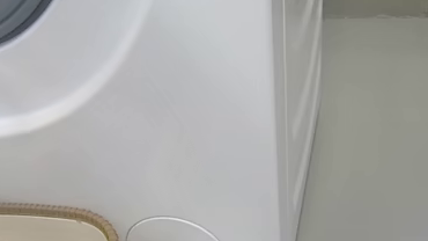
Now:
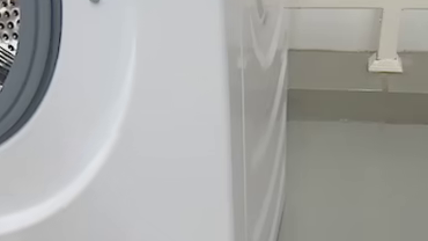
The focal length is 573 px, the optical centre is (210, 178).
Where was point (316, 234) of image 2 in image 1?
[355, 134]
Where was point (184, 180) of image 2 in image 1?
[221, 59]
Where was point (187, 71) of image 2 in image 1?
out of view
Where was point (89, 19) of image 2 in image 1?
out of view
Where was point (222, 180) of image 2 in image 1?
[262, 57]
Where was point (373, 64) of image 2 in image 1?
out of view
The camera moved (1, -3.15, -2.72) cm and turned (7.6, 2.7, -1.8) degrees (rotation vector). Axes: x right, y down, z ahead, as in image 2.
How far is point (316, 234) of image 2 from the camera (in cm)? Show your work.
Match in image 1: (355, 134)
Lens distortion: small
Corrected for the turn = (355, 134) rotated by (-7.6, -2.7, 1.8) degrees = (327, 214)
Parallax in y = 214 - 234 = -20 px
Pixels from centre = 214 - 178 = 36 px
Depth = (focal length * move down - pixels from centre * move ahead) / parallax = (573 * (-3.15) - 36 * (-2.72)) / (-20) = (-1804.95 - (-97.92)) / (-20) = -1707.03 / (-20) = 85.4 cm
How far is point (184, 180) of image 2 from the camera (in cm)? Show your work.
Match in image 1: (221, 59)
Lens distortion: small
Corrected for the turn = (221, 59) rotated by (-7.6, -2.7, 1.8) degrees = (196, 137)
Parallax in y = 137 - 180 = -43 px
Pixels from centre = 137 - 178 = -41 px
Depth = (focal length * move down - pixels from centre * move ahead) / parallax = (573 * (-3.15) - (-41) * (-2.72)) / (-43) = (-1804.95 - 111.52) / (-43) = -1916.47 / (-43) = 44.6 cm
